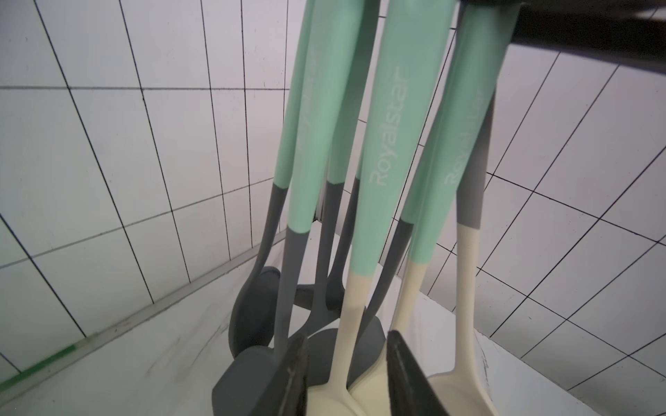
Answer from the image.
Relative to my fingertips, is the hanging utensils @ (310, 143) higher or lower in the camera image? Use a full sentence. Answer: The hanging utensils @ (310, 143) is higher in the camera image.
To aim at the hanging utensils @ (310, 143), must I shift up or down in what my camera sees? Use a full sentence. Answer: To point right at the hanging utensils @ (310, 143), the image-frame shift for the gripper is up.
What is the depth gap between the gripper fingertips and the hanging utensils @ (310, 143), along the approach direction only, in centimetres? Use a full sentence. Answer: The forward offset of the hanging utensils @ (310, 143) from the gripper's fingertips along the tool axis is 2.4 centimetres.
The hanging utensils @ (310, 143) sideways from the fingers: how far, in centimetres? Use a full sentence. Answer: Seen from the wrist camera, the hanging utensils @ (310, 143) are offset from the fingertips by 1.2 centimetres to the left.
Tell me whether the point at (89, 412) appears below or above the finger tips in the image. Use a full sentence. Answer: The point at (89, 412) appears below the finger tips in the image.
